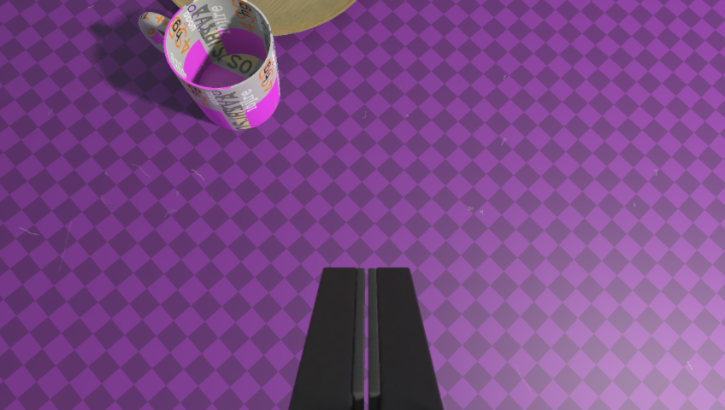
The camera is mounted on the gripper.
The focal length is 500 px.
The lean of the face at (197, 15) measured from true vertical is 1 degree.
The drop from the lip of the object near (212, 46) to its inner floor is 2.7 in.
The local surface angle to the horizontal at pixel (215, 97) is 89 degrees.
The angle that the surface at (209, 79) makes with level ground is 0 degrees.
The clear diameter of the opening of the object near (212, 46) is 2.7 in.
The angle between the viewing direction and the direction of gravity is 14 degrees.
